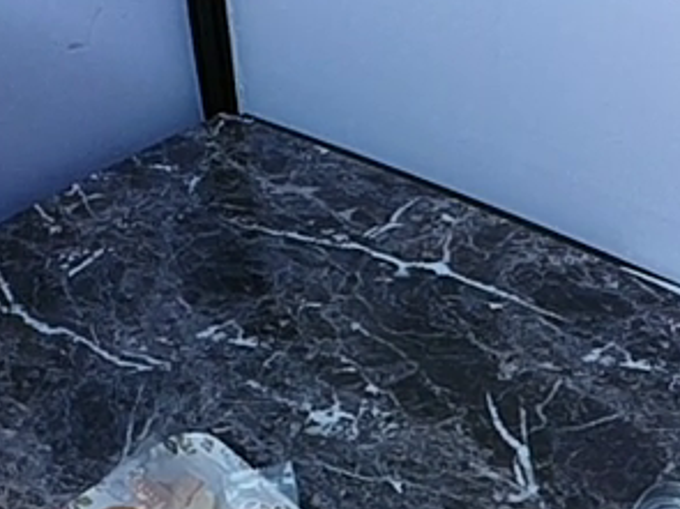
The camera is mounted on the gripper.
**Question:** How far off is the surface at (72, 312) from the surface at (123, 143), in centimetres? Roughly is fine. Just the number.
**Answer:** 30

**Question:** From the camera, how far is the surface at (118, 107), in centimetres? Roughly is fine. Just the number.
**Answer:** 79

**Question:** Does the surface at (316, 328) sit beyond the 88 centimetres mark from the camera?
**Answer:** No.

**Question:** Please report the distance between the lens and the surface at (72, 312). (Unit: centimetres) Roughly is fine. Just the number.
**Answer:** 55

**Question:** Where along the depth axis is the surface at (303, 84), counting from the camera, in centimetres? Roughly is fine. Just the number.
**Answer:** 77

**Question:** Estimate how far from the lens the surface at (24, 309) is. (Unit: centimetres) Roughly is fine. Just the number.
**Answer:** 56

